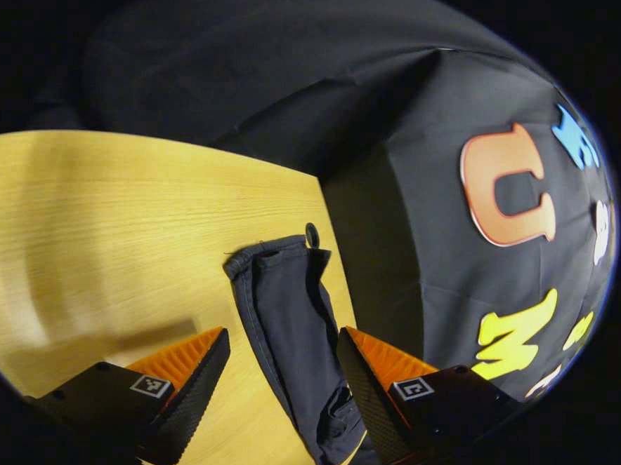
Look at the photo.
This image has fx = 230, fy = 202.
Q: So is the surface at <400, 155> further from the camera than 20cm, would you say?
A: yes
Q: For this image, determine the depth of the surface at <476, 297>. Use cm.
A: Close to 40.1cm.
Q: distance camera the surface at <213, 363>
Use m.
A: It's 0.098m away.
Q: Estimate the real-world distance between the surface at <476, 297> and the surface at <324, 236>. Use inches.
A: About 15.9in apart.
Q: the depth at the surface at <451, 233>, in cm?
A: Looks like 41.4cm.
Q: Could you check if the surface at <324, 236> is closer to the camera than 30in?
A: yes
